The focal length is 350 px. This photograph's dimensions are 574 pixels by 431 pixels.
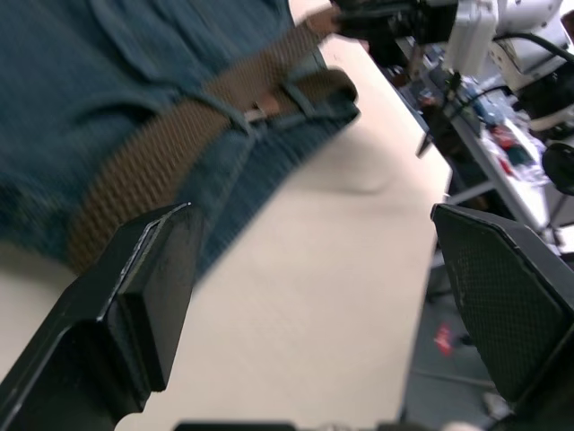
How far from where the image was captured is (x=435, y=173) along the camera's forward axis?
0.490 m

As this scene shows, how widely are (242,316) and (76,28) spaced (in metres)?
0.196

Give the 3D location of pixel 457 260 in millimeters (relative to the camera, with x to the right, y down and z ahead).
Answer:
(42, 11, 87)

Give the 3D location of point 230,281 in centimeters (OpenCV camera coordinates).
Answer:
(-3.3, 4.0, 21.3)

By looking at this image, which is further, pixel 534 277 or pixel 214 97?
pixel 214 97

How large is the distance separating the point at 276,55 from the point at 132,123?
0.492 feet

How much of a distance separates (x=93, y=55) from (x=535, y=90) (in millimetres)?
375

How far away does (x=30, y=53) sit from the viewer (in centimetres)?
18.3

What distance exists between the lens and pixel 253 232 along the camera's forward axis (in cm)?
24.1

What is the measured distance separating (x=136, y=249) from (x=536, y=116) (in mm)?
405

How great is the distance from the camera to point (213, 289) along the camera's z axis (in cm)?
20.4

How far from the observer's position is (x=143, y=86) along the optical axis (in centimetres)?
21.9

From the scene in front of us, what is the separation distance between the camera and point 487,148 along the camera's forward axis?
1.011 metres

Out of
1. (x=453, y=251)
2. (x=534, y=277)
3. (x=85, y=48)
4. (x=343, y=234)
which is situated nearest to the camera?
(x=534, y=277)

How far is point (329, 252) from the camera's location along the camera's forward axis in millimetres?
282

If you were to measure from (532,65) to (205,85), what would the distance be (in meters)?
0.294

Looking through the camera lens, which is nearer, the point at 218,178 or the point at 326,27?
the point at 218,178

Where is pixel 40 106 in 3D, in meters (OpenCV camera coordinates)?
(-0.121, -0.053, 0.173)

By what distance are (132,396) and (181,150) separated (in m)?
0.152

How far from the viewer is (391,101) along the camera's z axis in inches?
20.21

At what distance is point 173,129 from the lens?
20.3 centimetres

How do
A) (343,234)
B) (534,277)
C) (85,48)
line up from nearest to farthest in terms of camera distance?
(534,277)
(85,48)
(343,234)

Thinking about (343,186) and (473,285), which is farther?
(343,186)
